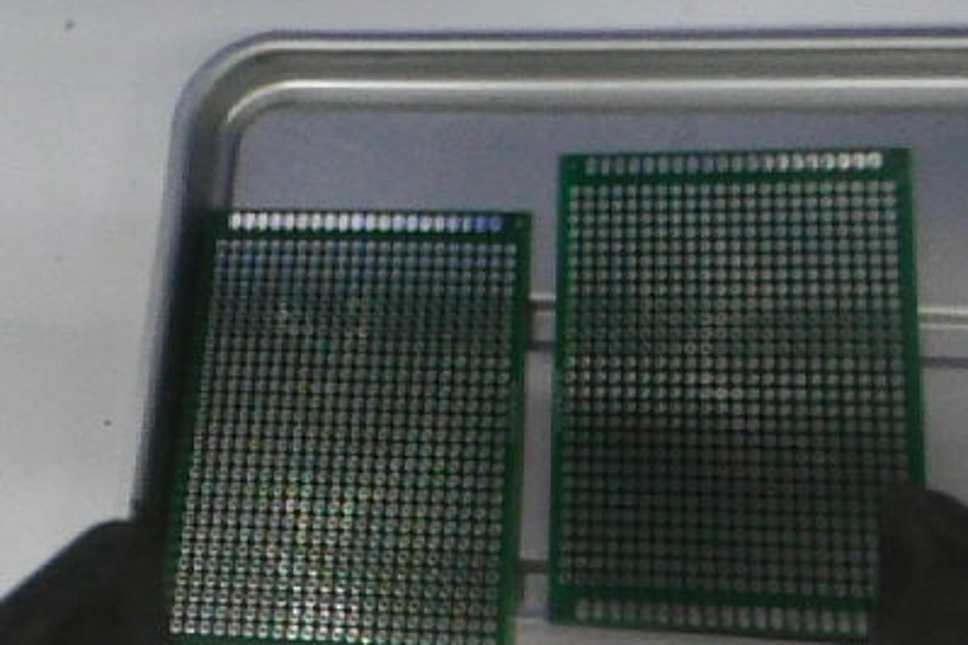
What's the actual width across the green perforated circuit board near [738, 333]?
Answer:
5.9 cm
